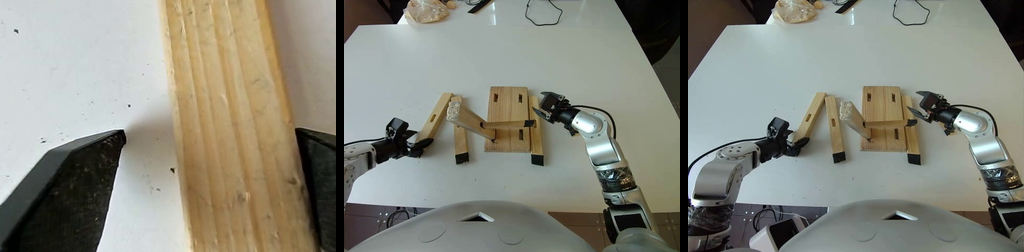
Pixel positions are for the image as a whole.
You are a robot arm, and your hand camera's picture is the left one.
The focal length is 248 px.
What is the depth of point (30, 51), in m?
0.109
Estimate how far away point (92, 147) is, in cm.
7.6
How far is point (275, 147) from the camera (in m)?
0.087
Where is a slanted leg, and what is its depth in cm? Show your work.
Pixel: (229, 114)
Endpoints: (172, 110), (286, 96)
Apparent size = √((286 - 172)² + (110 - 96)²) = 115 px
True size ≈ 4.2 cm
Depth = focal length × true size / apparent size = 248 × 4.2 / 115 = 9.1 cm
